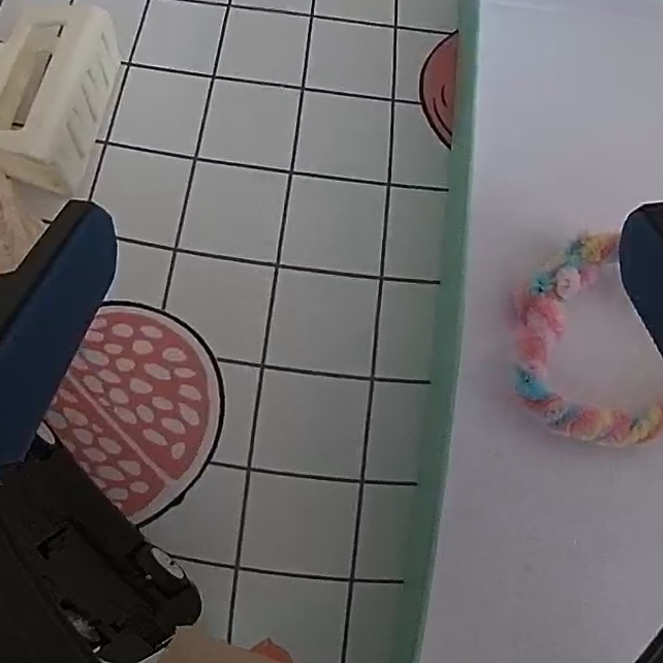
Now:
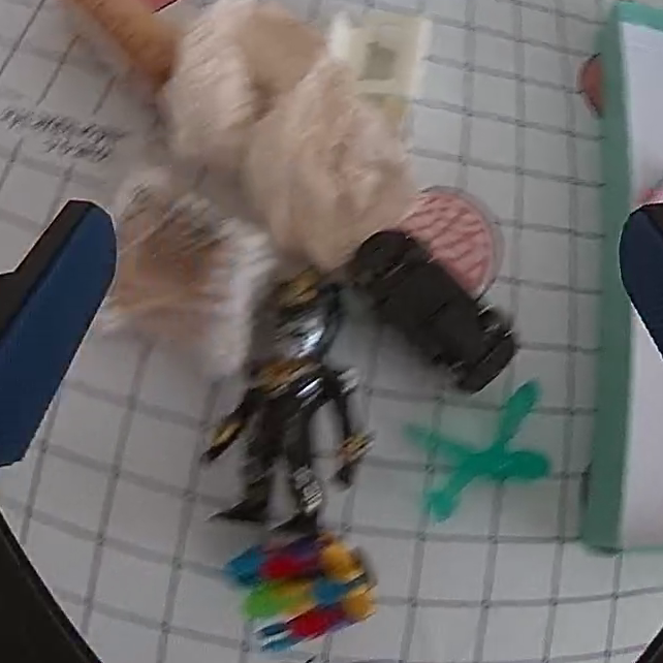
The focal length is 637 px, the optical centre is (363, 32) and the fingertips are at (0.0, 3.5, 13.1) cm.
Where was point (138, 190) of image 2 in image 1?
out of view
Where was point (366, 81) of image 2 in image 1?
out of view
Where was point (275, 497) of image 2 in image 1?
out of view
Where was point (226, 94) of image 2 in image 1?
out of view
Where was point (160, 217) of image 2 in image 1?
out of view
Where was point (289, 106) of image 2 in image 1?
out of view
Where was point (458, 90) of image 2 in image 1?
[191, 118]
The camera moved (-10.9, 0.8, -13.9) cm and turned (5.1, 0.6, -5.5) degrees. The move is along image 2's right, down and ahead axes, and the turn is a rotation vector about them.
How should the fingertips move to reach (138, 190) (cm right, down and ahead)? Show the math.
Same point in image 1: out of view, so can't triangulate
Estimated depth ≈ 23.1 cm
Right of the camera ≈ -8.7 cm
Down from the camera ≈ 6.1 cm
From the fingertips = (right, down, depth) − fingertips = (-8.7, 6.1, 23.1) − (0.0, 3.5, 13.1) = (-8.7, 2.6, 10.0) cm
Between the fingers? no
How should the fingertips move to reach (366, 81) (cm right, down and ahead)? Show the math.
Same point in image 1: out of view, so can't triangulate
Estimated depth ≈ 29.0 cm
Right of the camera = (x − centre x) × depth / focal length = (366 − 363) × 29.0 / 637 = 0.1 cm
Down from the camera = (y − centre y) × depth / focal length = (81 − 32) × 29.0 / 637 = 2.2 cm
From the fingertips = (right, down, depth) − fingertips = (0.1, 2.2, 29.0) − (0.0, 3.5, 13.1) = (0.1, -1.3, 15.9) cm
Between the fingers? no
